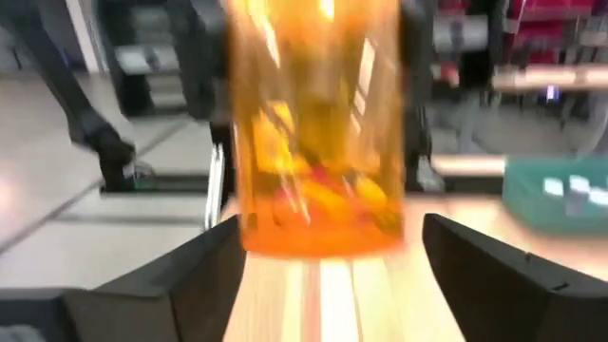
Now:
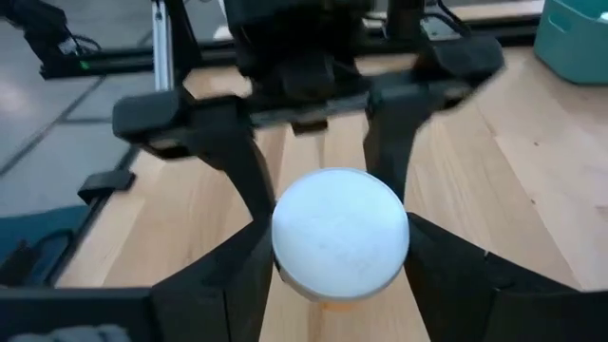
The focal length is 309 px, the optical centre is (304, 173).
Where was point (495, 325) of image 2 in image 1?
on the gripper
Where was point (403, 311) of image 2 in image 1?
out of view
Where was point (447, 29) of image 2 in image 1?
[437, 181]
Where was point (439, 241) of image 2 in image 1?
on the gripper
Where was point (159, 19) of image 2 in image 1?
[217, 161]
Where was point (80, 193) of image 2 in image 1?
hidden
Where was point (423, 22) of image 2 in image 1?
[419, 176]
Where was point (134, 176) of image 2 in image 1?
hidden
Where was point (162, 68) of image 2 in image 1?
[213, 197]
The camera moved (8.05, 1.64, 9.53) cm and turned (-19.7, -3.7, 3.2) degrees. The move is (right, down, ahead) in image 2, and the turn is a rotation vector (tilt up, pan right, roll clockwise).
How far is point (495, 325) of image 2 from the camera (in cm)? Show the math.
In image 1: it moves with the camera, so can't triangulate
Estimated depth ≈ 5.8 cm
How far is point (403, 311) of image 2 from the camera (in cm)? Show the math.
In image 1: out of view, so can't triangulate
Estimated depth ≈ 22.0 cm
